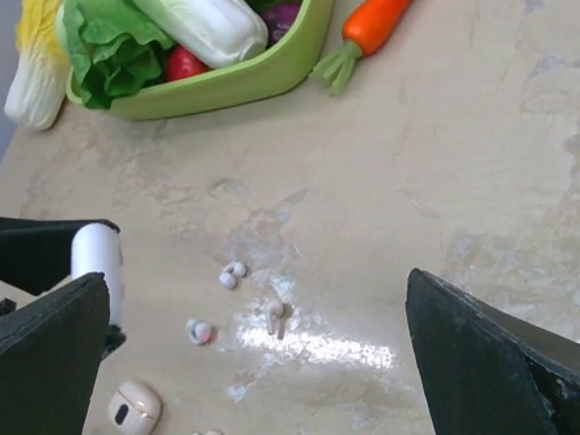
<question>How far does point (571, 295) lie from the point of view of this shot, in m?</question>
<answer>0.37 m, roughly.</answer>
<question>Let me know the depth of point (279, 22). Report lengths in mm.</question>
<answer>The depth is 533 mm.</answer>
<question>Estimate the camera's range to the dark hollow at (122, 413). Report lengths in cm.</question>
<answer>Maybe 47 cm.</answer>
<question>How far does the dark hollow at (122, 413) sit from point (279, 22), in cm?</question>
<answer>Just about 41 cm.</answer>
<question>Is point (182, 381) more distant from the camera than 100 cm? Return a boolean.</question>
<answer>False</answer>
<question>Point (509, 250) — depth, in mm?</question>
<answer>I'd estimate 396 mm.</answer>
